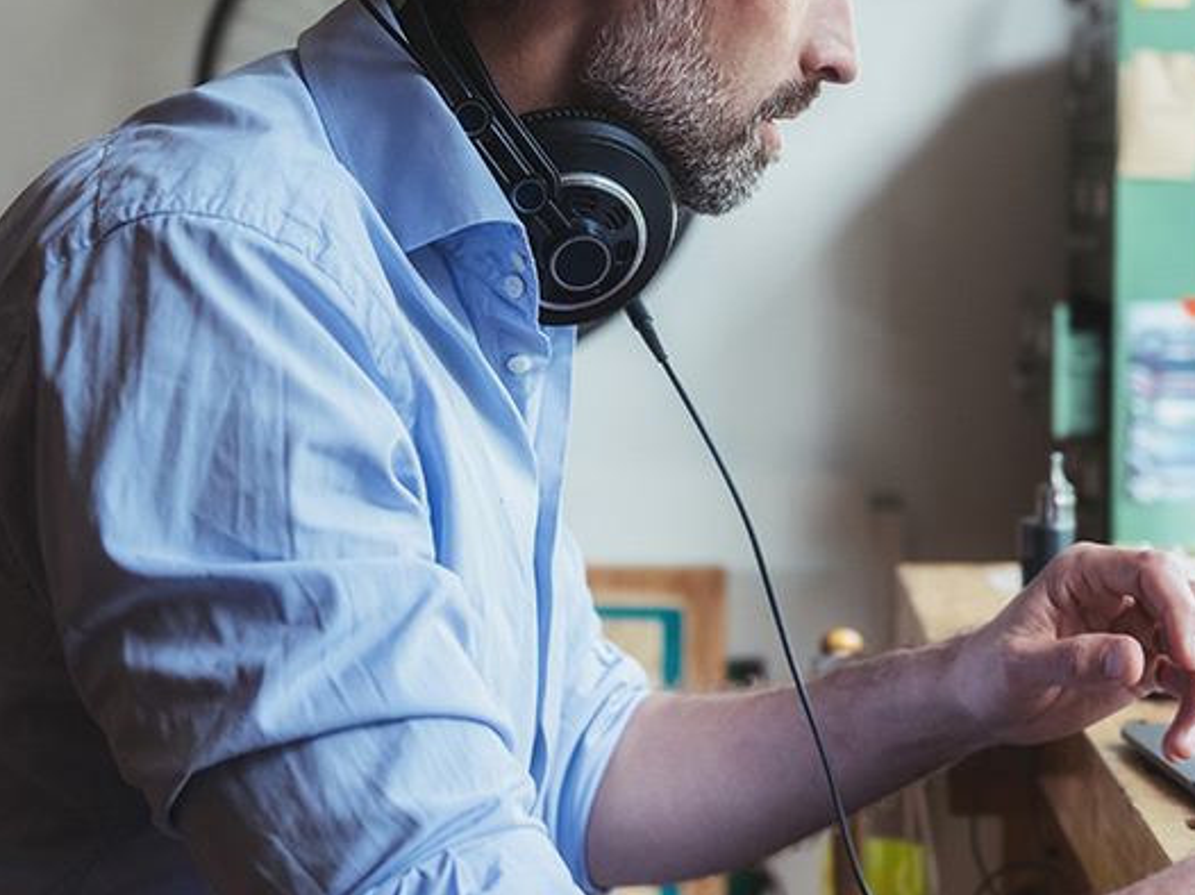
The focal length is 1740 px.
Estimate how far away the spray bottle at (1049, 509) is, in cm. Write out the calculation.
Endpoints: (1061, 453), (1023, 584)
Actual span ≈ 12.6 cm
Span in pixels = √((1061 − 1023)² + (584 − 453)²) = 136 px
Depth = focal length × actual span ÷ span in pixels = 1740 × 12.6 ÷ 136 = 161.2 cm
